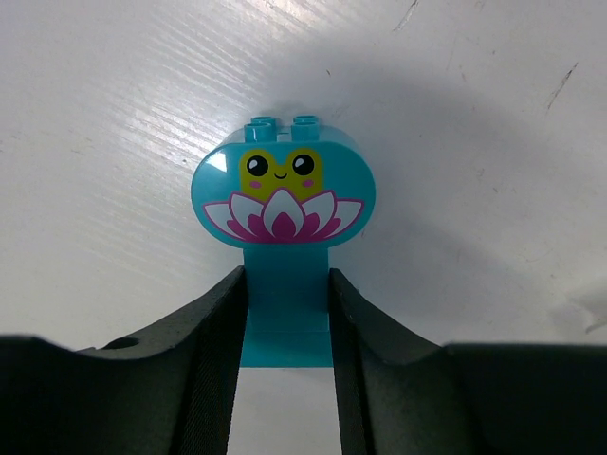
What's the camera's distance to the spot at pixel column 60, row 260 in millimetres? Tell me briefly.
Answer:
175 millimeters.
Which is more close to camera, the spot at pixel column 353, row 436 or the spot at pixel column 379, row 221? Tell me briefly.
Answer:
Should be the spot at pixel column 353, row 436.
Need depth of the spot at pixel column 47, row 75 from the camera. Report lengths in millimetres. Tell me briefly.
Answer:
142 millimeters.
What is the distance between the camera and the spot at pixel column 479, row 211 in millimetres? Tell me briefly.
Answer:
159 millimeters, roughly.
How far is it from the spot at pixel column 47, row 75 over to the spot at pixel column 353, row 436 in millimetres? Tell me briefly.
Answer:
My estimate is 163 millimeters.
Tell me the distance from the viewpoint to the spot at pixel column 193, row 32. Report lengths in millimetres. Tell me briefly.
Answer:
Around 135 millimeters.
So how far away from us is the spot at pixel column 385, row 172 in this picture in millimetres? Tell me briefly.
Answer:
It's 153 millimeters away.
